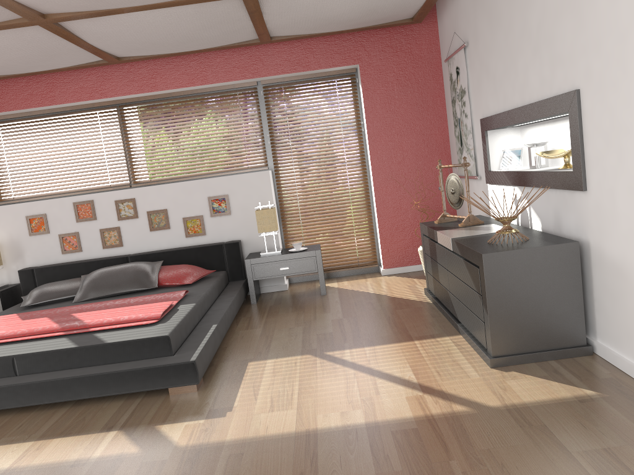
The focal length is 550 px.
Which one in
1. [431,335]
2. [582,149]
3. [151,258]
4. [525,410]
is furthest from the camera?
[151,258]

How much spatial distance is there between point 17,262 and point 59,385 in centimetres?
290

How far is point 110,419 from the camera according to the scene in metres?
2.87

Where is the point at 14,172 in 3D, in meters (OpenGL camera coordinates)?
(-3.10, 0.66, -5.64)

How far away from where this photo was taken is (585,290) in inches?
116

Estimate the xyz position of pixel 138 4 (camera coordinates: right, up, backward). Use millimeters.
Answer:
(-1166, 1527, -3597)

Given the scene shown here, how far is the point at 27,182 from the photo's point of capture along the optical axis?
5635 mm

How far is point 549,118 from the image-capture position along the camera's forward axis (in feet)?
11.4

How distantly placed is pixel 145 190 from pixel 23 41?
1.72 metres

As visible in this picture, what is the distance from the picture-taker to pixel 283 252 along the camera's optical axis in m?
5.13

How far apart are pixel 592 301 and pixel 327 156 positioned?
3.25 metres

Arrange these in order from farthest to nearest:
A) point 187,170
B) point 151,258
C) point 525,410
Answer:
point 187,170, point 151,258, point 525,410

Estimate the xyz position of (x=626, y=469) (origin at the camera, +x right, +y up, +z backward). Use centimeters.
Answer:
(106, -79, -187)

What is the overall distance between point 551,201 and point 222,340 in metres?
2.43

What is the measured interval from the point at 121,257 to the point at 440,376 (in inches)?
139

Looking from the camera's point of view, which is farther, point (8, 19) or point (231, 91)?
point (231, 91)

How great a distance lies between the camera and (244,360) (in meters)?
3.53

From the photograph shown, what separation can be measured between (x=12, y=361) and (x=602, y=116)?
342cm

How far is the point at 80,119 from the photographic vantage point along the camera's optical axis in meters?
5.55

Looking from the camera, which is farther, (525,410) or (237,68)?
(237,68)

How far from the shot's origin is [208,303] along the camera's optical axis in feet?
14.1

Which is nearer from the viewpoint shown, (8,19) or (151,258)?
(8,19)

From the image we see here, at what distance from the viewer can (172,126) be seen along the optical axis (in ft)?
18.5
